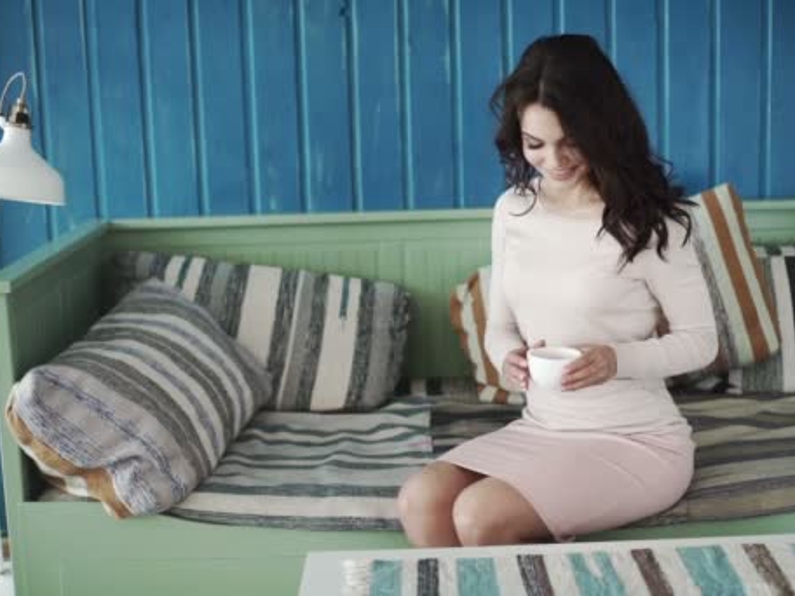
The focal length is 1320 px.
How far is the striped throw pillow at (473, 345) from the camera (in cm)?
291.4
